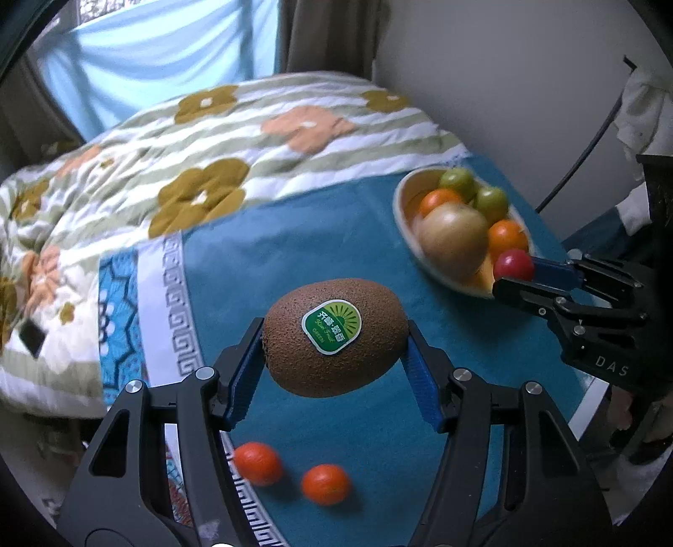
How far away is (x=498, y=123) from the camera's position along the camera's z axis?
0.735 m

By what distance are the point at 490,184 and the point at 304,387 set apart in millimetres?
443

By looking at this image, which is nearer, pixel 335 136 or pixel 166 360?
pixel 166 360

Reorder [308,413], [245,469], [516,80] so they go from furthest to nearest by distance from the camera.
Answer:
1. [516,80]
2. [308,413]
3. [245,469]

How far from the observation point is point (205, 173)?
583 millimetres

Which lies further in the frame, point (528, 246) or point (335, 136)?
point (335, 136)

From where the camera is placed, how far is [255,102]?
803 millimetres

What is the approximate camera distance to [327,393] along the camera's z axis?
0.087 metres

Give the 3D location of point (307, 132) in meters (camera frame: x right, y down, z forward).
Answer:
(-0.084, -0.379, 0.717)

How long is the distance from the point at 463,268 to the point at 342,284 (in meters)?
0.154

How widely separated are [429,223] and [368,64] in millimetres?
1399

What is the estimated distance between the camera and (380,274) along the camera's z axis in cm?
26.6

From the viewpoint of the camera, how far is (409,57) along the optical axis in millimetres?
928

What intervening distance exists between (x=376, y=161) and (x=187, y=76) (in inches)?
44.65

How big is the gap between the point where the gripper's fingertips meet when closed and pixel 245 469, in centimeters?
13.4

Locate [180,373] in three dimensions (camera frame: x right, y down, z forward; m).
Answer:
(-0.142, 0.106, 0.188)

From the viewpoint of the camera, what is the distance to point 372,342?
0.295 ft

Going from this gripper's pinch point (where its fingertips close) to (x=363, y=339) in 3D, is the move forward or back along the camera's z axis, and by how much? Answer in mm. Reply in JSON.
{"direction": "back", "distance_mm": 42}

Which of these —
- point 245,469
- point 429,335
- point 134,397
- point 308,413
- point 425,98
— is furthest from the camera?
point 425,98

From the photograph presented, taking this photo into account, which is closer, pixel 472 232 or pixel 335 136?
pixel 472 232

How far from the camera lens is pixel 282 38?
951mm

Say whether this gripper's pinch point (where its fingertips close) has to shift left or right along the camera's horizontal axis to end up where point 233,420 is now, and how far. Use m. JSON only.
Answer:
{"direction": "left", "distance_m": 0.030}

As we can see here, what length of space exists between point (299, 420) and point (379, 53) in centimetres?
155.4

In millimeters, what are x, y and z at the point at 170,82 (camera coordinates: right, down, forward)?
(-848, -899, 896)

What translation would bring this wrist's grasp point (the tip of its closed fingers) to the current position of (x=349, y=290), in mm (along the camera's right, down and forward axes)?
(6, -22, -30)

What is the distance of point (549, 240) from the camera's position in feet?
1.045

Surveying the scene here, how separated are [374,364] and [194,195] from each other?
62.2cm
